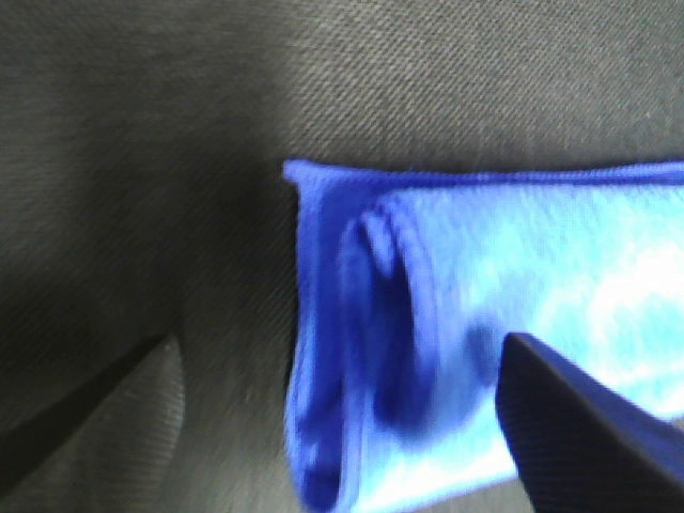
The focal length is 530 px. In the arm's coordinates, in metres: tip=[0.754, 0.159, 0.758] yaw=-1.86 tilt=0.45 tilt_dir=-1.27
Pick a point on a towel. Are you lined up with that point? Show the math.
Towel: pixel (421, 266)
Spot straight below the gripper: (315, 350)
Gap right in the picture ≈ 0.019 m
Gap up in the picture ≈ 0.023 m
Picture right, in the arm's axes = (cos(yaw), sin(yaw)) = (cos(-1.86), sin(-1.86)) = (-0.285, -0.958)
Picture up, in the arm's axes = (-sin(yaw), cos(yaw)) = (0.958, -0.285)
Move = gap right * picture right + gap up * picture up = 0.019 * (-0.285, -0.958) + 0.023 * (0.958, -0.285) = (0.017, -0.025) m
Target = tip + move = (0.754, 0.159) + (0.017, -0.025) = (0.771, 0.134) m
Distance to move = sqrt(0.017^2 + (-0.025)^2) = 0.030 m
Lined up (within 0.02 m)? 0.030 >= 0.02, so no
